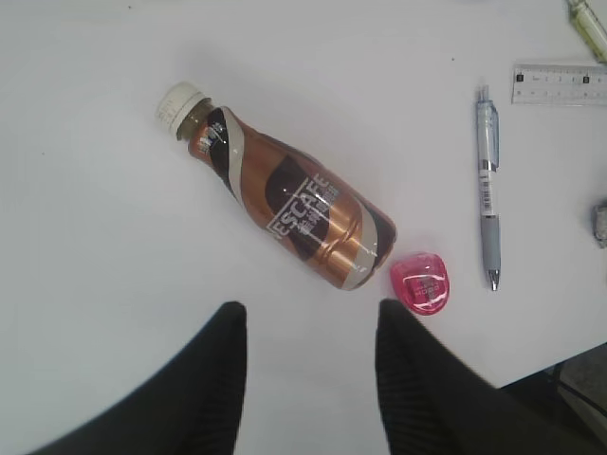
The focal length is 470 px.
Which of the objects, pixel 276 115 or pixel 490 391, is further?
pixel 276 115

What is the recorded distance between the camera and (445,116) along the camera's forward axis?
0.343 metres

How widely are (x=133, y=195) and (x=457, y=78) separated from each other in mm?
246

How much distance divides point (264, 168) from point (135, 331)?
0.486 ft

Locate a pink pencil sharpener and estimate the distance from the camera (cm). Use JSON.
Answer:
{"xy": [421, 282], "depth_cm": 32.7}

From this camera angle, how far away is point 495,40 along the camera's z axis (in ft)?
1.134

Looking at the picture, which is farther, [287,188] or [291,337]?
[291,337]

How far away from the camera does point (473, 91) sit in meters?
0.345

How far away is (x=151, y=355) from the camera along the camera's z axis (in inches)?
12.71

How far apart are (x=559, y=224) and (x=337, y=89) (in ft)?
0.642

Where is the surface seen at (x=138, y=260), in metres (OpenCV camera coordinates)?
(-0.113, 0.033, 0.320)

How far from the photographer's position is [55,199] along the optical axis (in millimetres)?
313

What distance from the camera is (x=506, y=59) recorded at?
0.347 metres

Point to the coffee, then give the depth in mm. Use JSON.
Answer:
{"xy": [294, 213], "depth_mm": 276}

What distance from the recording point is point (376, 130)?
13.28 inches

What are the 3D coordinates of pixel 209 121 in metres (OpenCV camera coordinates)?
(-0.057, -0.055, 0.282)

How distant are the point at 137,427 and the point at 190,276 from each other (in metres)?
0.264

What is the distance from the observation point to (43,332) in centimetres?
31.4

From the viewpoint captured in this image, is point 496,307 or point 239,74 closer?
point 239,74
